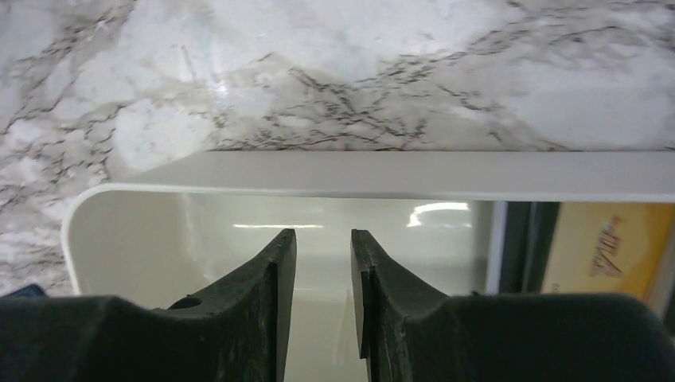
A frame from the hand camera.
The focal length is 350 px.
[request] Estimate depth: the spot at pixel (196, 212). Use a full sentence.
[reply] Along the camera's viewing axis, the spot at pixel (196, 212) is 22.1 centimetres out.
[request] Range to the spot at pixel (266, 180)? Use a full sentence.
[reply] The estimated depth of the spot at pixel (266, 180) from the camera is 14.1 centimetres.
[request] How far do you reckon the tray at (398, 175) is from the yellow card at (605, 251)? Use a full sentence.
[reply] Taking depth into account, the tray at (398, 175) and the yellow card at (605, 251) are 11.1 centimetres apart.
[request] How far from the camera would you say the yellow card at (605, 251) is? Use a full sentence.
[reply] The range from the camera to the yellow card at (605, 251) is 16.5 centimetres.
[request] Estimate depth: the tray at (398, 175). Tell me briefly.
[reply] The depth at the tray at (398, 175) is 14.8 centimetres.
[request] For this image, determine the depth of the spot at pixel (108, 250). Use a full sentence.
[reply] The image puts the spot at pixel (108, 250) at a depth of 16.1 centimetres.
